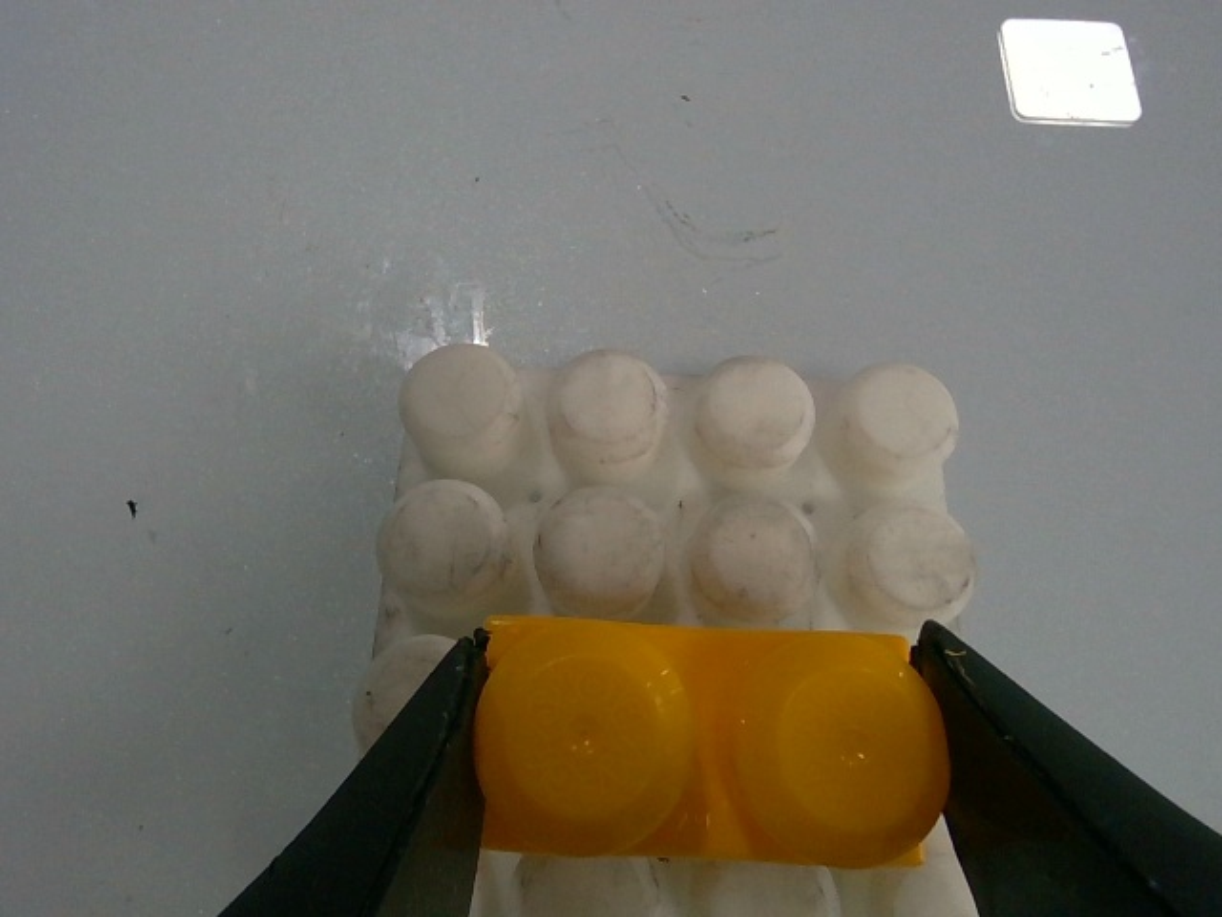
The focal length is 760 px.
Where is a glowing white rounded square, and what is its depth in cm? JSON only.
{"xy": [1066, 67], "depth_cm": 23.3}
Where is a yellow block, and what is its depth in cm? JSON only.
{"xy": [634, 740], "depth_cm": 8.6}
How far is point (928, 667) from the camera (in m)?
0.088
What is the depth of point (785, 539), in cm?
14.3
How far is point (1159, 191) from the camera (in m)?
0.217
